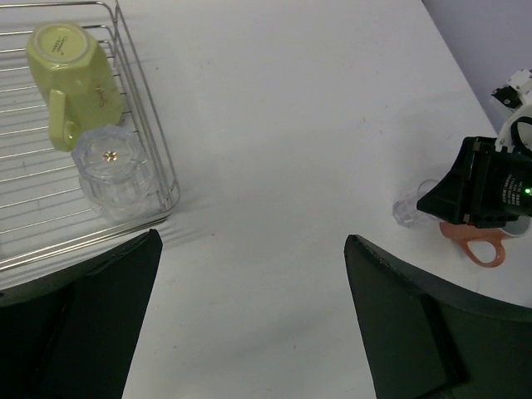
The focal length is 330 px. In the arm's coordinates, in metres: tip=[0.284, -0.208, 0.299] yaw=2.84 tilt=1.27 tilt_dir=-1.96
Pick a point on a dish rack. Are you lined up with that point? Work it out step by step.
Dish rack: at (48, 220)
Spot straight below the gripper: (196, 295)
Gap right in the image ≈ -0.184 m
Gap up in the image ≈ 0.078 m
Image right, in the arm's axes = (cos(yaw), sin(yaw)) = (cos(2.84), sin(2.84)) = (-0.955, 0.297)
Image up, in the arm's axes = (-sin(yaw), cos(yaw)) = (-0.297, -0.955)
Move = gap right * image right + gap up * image up = -0.184 * (-0.955, 0.297) + 0.078 * (-0.297, -0.955) = (0.153, -0.129) m
Target = tip + move = (0.284, -0.208) + (0.153, -0.129) = (0.437, -0.337) m
Distance to move = sqrt(0.153^2 + (-0.129)^2) = 0.200 m
Lined up (within 0.02 m)? 0.200 >= 0.02, so no
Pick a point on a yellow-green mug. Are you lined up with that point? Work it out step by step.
Yellow-green mug: at (67, 60)
Spot straight below the gripper: (196, 295)
Gap right in the image ≈ -0.156 m
Gap up in the image ≈ 0.201 m
Image right, in the arm's axes = (cos(yaw), sin(yaw)) = (cos(2.84), sin(2.84)) = (-0.955, 0.297)
Image up, in the arm's axes = (-sin(yaw), cos(yaw)) = (-0.297, -0.955)
Move = gap right * image right + gap up * image up = -0.156 * (-0.955, 0.297) + 0.201 * (-0.297, -0.955) = (0.089, -0.238) m
Target = tip + move = (0.284, -0.208) + (0.089, -0.238) = (0.373, -0.446) m
Distance to move = sqrt(0.089^2 + (-0.238)^2) = 0.254 m
Lined up (within 0.02 m)? 0.254 >= 0.02, so no
